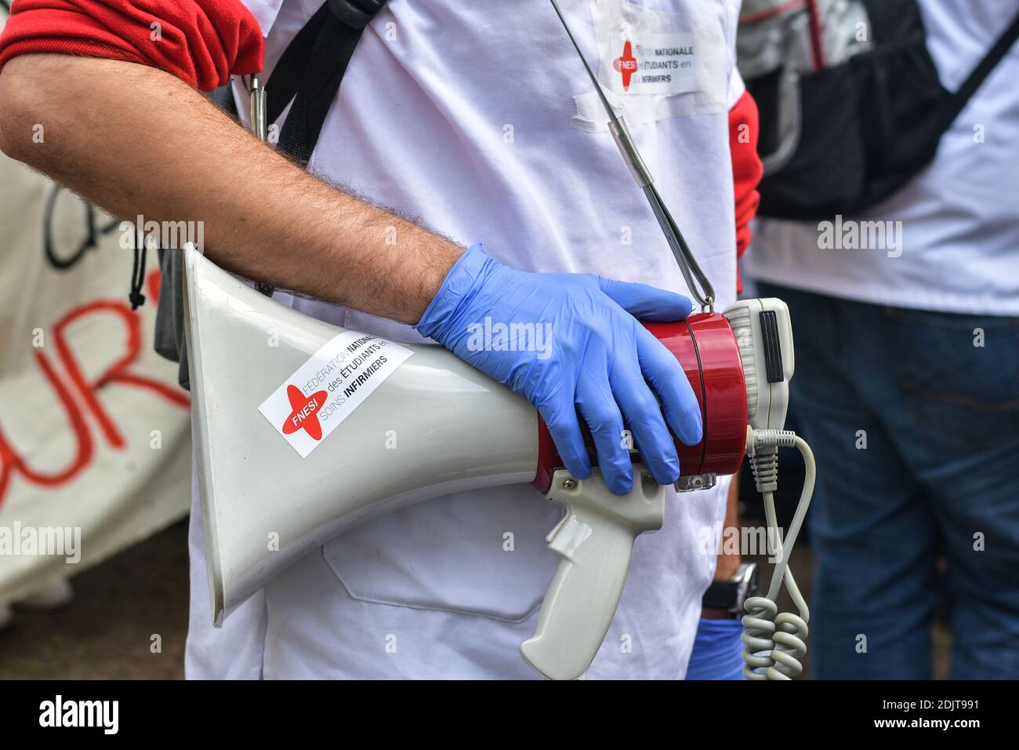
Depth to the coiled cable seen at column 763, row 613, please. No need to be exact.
approximately 0.99 meters
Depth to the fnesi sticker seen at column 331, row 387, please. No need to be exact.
approximately 0.85 meters
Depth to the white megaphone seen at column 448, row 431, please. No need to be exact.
approximately 0.87 meters
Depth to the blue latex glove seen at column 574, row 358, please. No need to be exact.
approximately 0.87 meters
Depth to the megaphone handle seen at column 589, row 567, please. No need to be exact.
approximately 0.90 meters
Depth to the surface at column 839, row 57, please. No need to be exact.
approximately 1.31 meters
